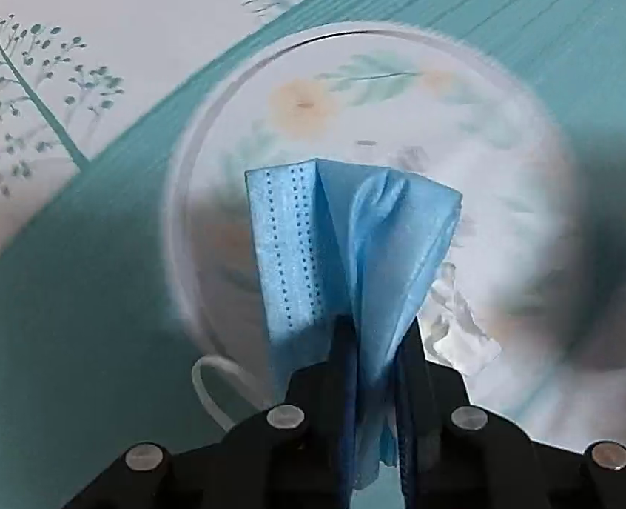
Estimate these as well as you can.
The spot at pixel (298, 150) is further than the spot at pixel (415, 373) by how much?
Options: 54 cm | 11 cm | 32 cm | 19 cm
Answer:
11 cm
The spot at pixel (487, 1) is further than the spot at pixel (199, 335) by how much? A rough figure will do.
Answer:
3 cm
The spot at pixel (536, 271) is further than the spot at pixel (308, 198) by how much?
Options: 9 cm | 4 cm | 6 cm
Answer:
9 cm
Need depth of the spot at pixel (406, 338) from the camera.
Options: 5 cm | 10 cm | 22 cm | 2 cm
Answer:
10 cm
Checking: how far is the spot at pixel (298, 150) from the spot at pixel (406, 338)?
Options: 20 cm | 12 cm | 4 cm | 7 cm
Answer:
12 cm
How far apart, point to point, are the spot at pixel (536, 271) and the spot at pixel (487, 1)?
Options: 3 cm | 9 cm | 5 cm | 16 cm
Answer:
16 cm
